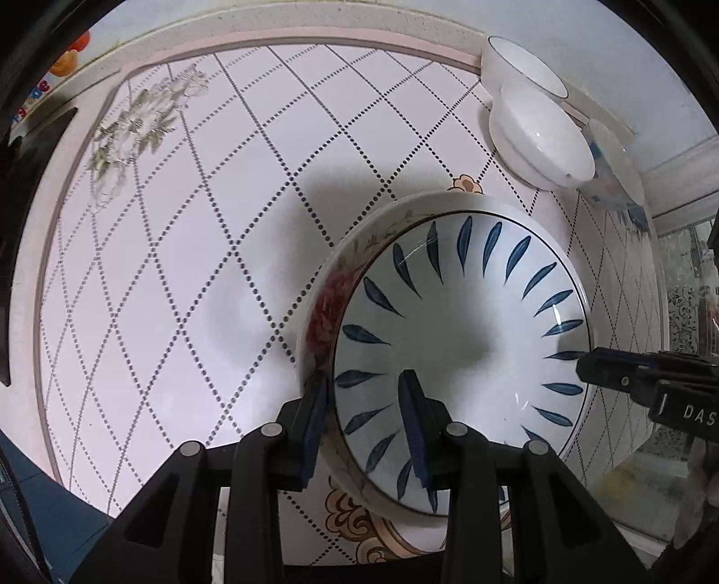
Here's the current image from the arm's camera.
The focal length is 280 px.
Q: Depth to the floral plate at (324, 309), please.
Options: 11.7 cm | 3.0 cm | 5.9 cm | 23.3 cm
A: 11.7 cm
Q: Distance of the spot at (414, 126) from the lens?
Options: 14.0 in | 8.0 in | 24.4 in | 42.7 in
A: 8.0 in
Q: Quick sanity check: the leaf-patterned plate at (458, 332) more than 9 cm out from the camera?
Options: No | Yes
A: Yes
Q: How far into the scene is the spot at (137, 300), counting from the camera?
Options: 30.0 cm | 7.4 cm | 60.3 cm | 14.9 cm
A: 14.9 cm
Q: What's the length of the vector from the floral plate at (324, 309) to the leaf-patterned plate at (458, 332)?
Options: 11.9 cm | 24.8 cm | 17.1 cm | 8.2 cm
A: 8.2 cm
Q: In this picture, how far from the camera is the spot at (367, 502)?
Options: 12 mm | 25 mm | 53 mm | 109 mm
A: 109 mm
